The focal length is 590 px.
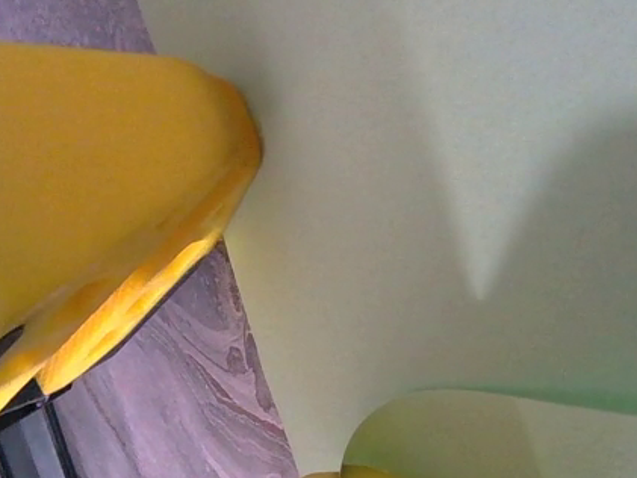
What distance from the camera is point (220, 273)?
4.86 inches

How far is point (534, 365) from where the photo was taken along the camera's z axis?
0.064 metres

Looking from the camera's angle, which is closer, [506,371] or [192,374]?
[506,371]

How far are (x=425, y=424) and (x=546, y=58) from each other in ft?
0.164

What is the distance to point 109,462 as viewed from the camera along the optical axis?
294 millimetres

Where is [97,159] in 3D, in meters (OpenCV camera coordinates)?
(-0.026, -0.009, 0.070)

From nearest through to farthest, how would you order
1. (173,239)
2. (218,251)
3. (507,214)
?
(507,214) < (173,239) < (218,251)

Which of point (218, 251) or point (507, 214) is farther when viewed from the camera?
point (218, 251)

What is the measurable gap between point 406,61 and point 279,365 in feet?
0.216

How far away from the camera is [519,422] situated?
6.7 centimetres

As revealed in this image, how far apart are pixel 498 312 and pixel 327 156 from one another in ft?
0.107

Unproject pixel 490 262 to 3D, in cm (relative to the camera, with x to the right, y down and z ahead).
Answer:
(1.9, 0.3, 6.5)

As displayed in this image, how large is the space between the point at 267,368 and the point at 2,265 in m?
0.064

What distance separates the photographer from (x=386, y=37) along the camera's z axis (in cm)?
6.9

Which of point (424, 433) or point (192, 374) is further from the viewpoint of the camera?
point (192, 374)

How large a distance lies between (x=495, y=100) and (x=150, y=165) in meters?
0.041

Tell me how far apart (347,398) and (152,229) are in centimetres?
4.4

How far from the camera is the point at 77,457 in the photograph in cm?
38.2

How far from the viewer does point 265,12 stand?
3.39 inches

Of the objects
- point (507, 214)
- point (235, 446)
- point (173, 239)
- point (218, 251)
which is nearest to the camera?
point (507, 214)

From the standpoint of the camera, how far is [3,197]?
0.064 meters

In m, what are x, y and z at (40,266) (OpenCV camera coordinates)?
(-0.030, 0.003, 0.064)

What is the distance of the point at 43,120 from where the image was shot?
6.8 cm
